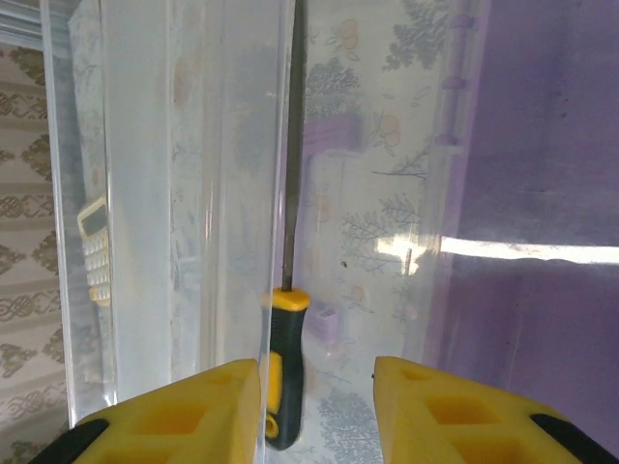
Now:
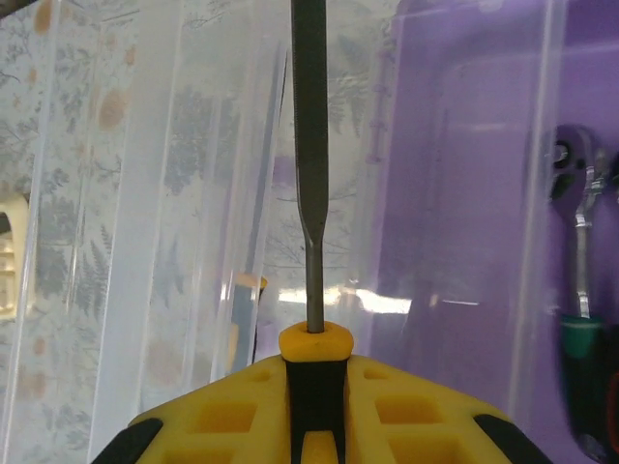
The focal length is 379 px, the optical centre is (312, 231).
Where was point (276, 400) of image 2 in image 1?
on the gripper
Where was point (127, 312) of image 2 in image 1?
[222, 304]
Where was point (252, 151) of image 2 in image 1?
[336, 111]
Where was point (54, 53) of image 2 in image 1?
[123, 31]
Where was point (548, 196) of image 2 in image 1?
out of view
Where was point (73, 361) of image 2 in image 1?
[182, 347]
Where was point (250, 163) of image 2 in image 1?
[335, 128]
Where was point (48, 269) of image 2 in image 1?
[150, 257]
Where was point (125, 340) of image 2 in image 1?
[223, 332]
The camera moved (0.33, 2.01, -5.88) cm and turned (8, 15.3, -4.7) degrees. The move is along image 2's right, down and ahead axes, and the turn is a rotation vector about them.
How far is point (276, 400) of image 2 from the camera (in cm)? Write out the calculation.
Match in image 1: it moves with the camera, so can't triangulate
Estimated depth ≈ 6.9 cm
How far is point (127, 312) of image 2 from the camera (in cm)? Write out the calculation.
Match in image 1: (222, 304)
Lens distortion: small
With the camera's turn undone = (222, 304) rotated by (-8, -15.3, 4.7) degrees = (89, 359)
Disparity in y = 359 - 312 = 47 px
Pixels from centre = 359 - 231 = 128 px
Depth = (focal length × move down - pixels from centre × move ahead) / disparity = (379 × 2.01 - 128 × (-5.88)) / 47 = (761.79 - (-752.64)) / 47 = 1514.43 / 47 = 32.2 cm
